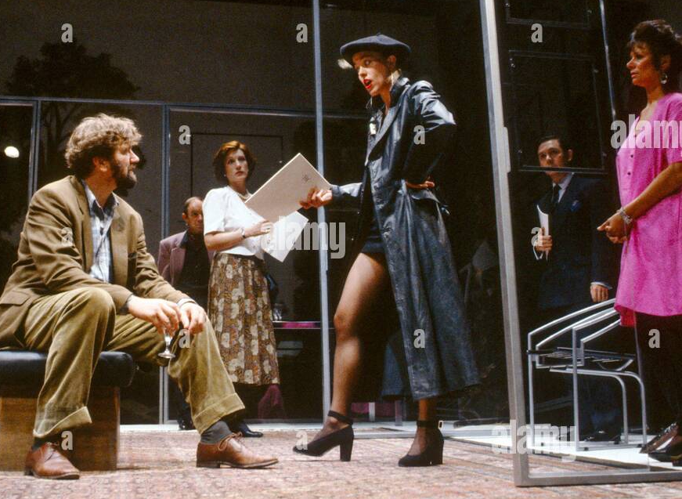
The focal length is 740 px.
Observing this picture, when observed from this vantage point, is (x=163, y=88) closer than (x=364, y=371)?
No

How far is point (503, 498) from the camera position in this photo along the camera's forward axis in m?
2.02

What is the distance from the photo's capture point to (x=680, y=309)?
8.25ft

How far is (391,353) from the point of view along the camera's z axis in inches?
115

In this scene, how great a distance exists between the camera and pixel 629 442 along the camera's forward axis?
12.0 feet

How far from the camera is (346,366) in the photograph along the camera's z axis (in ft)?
9.30

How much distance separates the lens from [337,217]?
4730 mm

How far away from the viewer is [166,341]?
2700 millimetres

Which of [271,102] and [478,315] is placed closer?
[478,315]

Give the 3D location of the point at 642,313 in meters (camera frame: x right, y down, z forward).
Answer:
(1.07, 0.23, 2.68)

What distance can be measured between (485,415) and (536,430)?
851 mm

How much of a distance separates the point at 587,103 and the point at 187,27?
3721 millimetres

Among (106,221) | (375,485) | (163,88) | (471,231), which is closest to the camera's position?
(375,485)

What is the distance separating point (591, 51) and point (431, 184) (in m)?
0.83

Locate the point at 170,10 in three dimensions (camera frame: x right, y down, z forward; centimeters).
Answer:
(-133, -185, 572)

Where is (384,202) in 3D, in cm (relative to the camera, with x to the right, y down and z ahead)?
(17, -18, 286)

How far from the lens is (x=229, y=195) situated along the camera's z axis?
4508mm

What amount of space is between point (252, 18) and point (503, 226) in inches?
161

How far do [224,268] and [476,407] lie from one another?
196cm

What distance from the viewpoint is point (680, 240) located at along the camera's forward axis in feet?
8.37

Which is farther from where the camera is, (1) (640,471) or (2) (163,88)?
(2) (163,88)

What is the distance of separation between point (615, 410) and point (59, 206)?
280 centimetres

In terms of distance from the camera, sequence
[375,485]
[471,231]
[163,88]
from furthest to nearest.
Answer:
[163,88]
[471,231]
[375,485]
